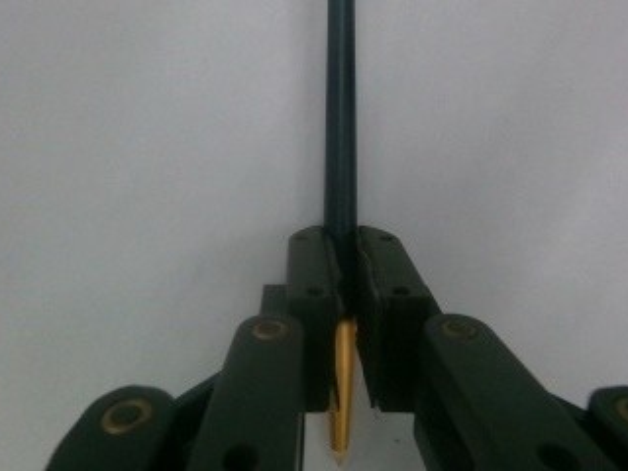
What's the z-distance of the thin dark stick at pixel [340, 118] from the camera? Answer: About 97 mm
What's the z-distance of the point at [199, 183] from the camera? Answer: About 109 mm
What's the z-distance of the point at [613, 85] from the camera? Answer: About 121 mm
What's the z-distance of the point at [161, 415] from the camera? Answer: About 55 mm
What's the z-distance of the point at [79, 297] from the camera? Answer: About 107 mm
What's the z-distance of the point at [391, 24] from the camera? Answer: About 113 mm
